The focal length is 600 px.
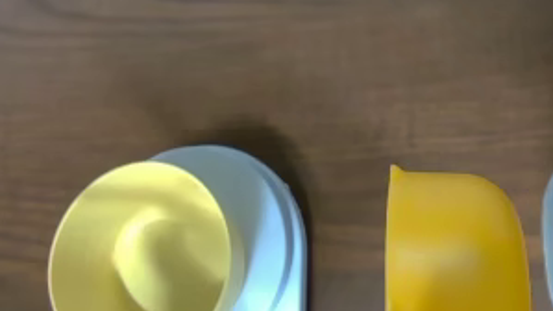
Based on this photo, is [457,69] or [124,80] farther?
[124,80]

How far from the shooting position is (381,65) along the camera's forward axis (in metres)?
0.429

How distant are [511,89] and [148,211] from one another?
253mm

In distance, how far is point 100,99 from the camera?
1.685 feet

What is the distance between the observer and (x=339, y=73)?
0.440m

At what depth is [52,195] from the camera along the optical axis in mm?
505

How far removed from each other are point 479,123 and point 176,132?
0.747 ft

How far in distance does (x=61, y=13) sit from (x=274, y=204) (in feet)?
0.937

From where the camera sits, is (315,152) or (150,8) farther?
(150,8)

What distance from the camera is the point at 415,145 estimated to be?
40.3cm

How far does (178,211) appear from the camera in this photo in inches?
15.74

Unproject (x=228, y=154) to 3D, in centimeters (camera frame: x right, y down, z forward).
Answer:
(-3.0, 0.0, 41.4)

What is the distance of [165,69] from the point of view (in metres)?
0.497

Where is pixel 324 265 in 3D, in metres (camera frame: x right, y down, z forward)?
(0.033, 0.075, 0.404)

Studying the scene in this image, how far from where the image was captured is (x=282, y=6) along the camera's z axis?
0.474 meters

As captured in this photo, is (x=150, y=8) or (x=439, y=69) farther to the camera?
(x=150, y=8)

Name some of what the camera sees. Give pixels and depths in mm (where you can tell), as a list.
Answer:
- empty scoop (457, 298)
- pale bowl (141, 263): 409 mm

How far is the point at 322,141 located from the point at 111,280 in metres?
0.167
